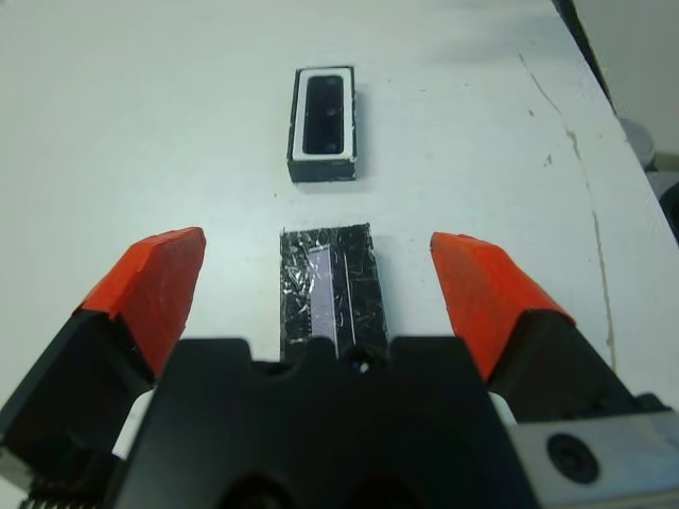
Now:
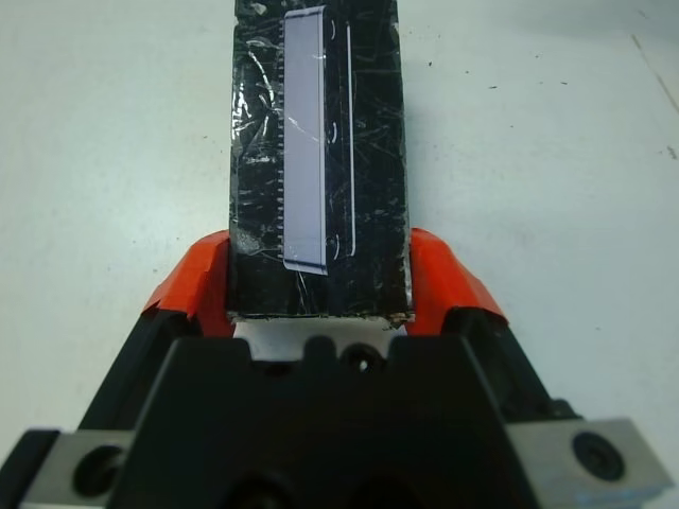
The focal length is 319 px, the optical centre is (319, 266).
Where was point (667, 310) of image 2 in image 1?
[529, 189]
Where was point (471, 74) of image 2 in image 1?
[425, 84]
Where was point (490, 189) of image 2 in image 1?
[429, 135]
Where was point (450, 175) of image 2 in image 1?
[407, 129]
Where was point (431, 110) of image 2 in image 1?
[400, 101]
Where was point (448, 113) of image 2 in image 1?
[409, 102]
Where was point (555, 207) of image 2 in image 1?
[465, 143]
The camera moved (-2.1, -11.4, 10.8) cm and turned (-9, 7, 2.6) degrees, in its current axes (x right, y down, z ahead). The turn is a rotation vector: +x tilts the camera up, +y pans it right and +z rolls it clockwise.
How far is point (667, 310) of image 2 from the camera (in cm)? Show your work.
Match in image 1: (529, 189)
Lens distortion: too large to triangulate
Depth ≈ 12.3 cm
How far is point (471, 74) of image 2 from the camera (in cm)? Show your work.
Match in image 1: (425, 84)
Lens distortion: small
Without the rotation = (425, 84) rotated by (9, -7, -2.6) degrees = (382, 14)
Shift in x = 382 - 471 = -89 px
Pixels from centre = 382 - 319 = 63 px
Depth = (focal length · move right - pixels from centre · move ahead) / shift = (319 · (-2.1) - 63 · 10.8) / (-89) = (-669.9 - 680.4) / (-89) = -1350.3 / (-89) = 15.2 cm
